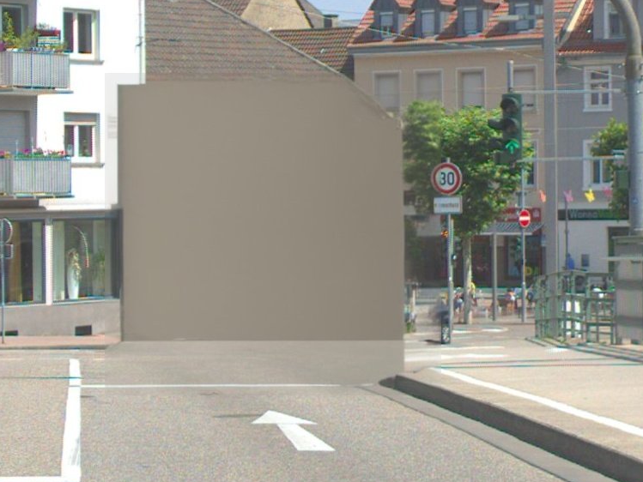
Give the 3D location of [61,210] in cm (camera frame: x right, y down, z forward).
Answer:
(-693, -81, 7815)

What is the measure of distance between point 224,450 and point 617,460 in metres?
2.84

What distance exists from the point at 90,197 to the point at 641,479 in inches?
2450

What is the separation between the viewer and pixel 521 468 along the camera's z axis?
18278 millimetres

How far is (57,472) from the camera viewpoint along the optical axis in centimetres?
1790

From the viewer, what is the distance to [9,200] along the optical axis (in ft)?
249

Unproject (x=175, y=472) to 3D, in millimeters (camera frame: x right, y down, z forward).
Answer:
(-889, 1403, 17875)

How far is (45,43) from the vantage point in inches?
2981

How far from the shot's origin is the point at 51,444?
66.3 ft

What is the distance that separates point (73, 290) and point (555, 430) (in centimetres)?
5817

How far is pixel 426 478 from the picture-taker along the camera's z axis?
17.5 m

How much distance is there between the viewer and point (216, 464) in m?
18.5

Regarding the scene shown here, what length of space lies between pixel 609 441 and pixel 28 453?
3.81 meters

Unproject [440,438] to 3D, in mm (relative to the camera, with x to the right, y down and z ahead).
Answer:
(860, 1423, 21270)

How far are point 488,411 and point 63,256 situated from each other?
54671mm

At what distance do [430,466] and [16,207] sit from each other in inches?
2309

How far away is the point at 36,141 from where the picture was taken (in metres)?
77.4

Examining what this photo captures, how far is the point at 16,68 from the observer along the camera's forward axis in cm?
7573
